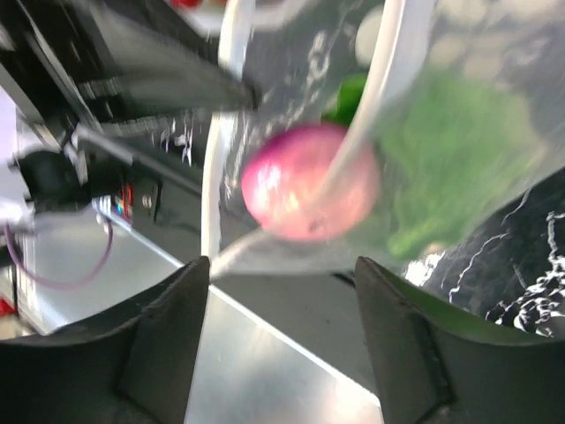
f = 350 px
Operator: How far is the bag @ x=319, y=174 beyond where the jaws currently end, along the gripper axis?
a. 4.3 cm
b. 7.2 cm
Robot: a
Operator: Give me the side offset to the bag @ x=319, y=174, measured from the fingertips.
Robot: right: 1.8 cm
